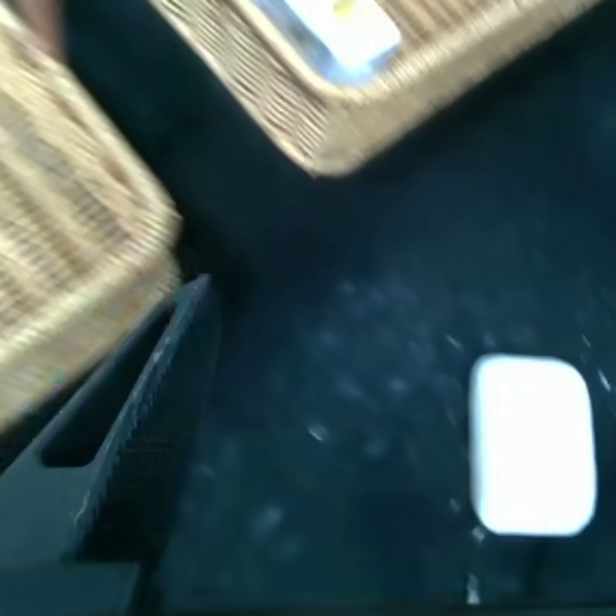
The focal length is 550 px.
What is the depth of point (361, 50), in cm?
28.7
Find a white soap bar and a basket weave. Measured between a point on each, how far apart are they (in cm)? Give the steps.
White soap bar: pixel (534, 469), depth ≈ 27.3 cm
Basket weave: pixel (9, 221), depth ≈ 25.3 cm
Offset in the image plane ≈ 27.5 cm
Depth offset = 27.3 - 25.3 = 2.0 cm
Total distance = √(offset in the image plane² + depth offset²) = √(27.5² + 2.0²) = 27.6 cm
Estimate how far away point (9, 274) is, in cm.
24.6
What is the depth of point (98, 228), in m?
0.26
